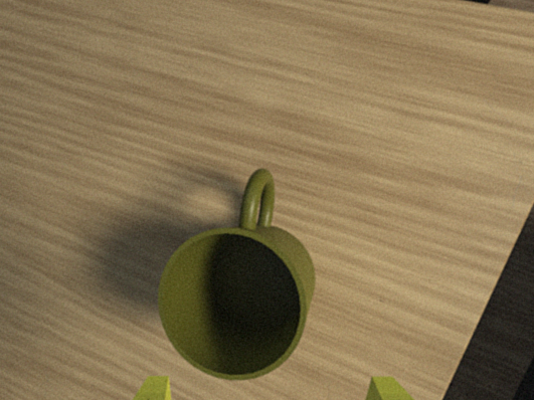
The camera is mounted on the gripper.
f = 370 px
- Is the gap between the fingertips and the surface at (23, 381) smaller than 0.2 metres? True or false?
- False.
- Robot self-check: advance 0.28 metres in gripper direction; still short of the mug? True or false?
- False.
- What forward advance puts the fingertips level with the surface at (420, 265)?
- 0.159 metres.
